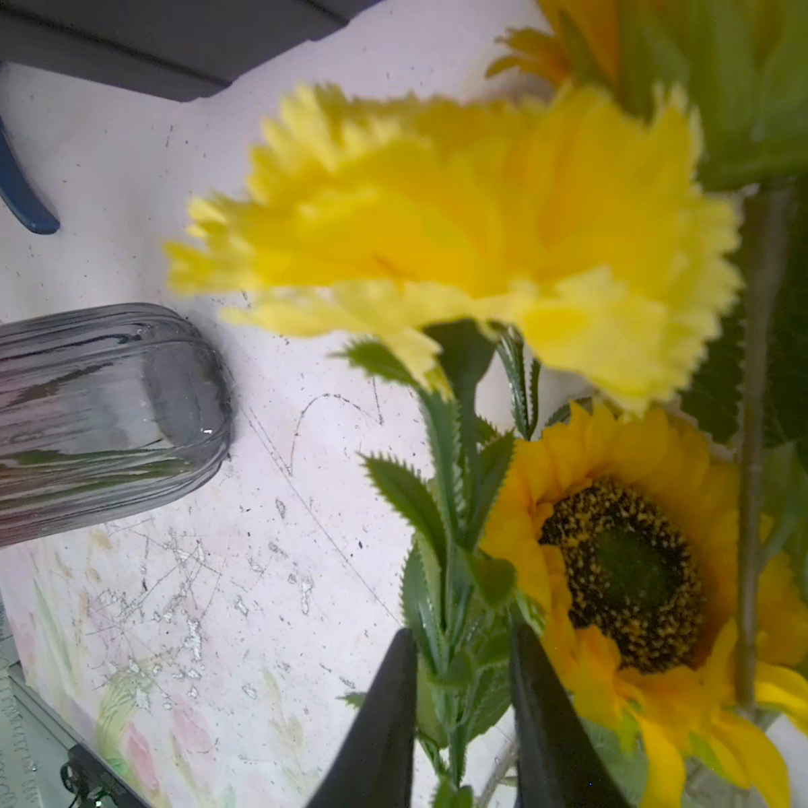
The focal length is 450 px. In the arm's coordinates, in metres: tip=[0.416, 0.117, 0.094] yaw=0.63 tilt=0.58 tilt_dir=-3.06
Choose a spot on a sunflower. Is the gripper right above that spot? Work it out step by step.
Sunflower: at (613, 517)
Spot straight below the gripper: (565, 510)
Offset right in the image ≈ 0.022 m
Offset up in the image ≈ 0.015 m
Image right, in the arm's axes = (cos(yaw), sin(yaw)) = (cos(0.63), sin(0.63)) = (0.808, 0.589)
Image up, in the arm's axes = (-sin(yaw), cos(yaw)) = (-0.589, 0.808)
Move = offset right × image right + offset up × image up = 0.022 × (0.808, 0.589) + 0.015 × (-0.589, 0.808) = (0.009, 0.025) m
Goal = tip + move = (0.416, 0.117) + (0.009, 0.025) = (0.425, 0.142) m
Length of the move = √(0.009² + 0.025²) = 0.027 m
Lined up (within 0.02 m)? 0.027 ≥ 0.02, so no
